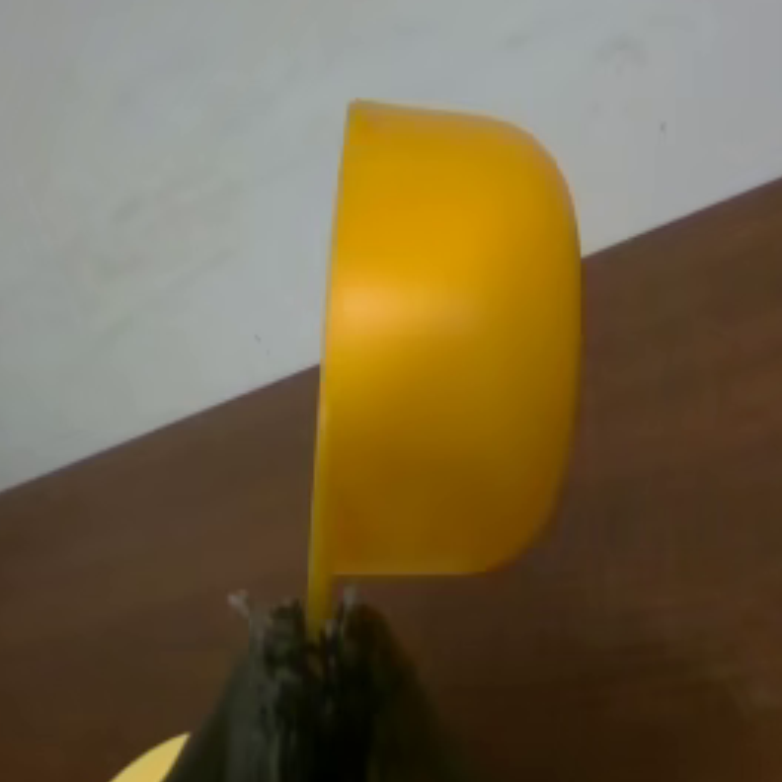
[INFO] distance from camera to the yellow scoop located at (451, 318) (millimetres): 92
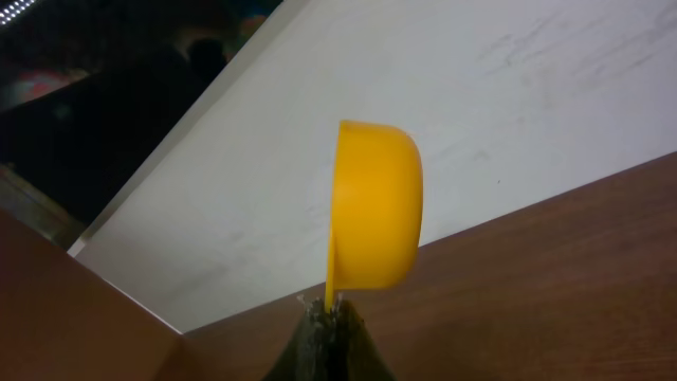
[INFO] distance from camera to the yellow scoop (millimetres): 94
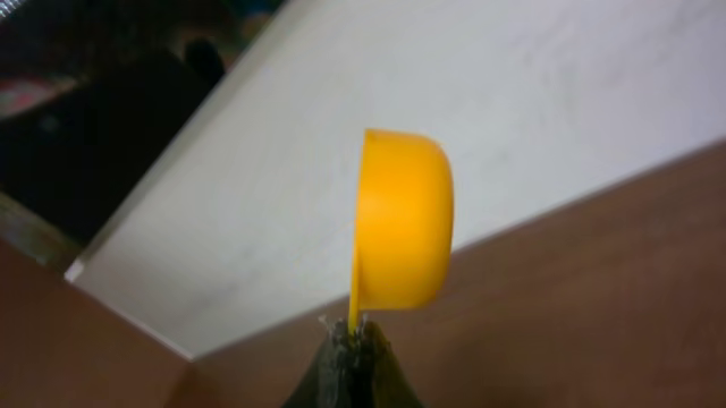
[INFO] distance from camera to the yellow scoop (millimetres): 93
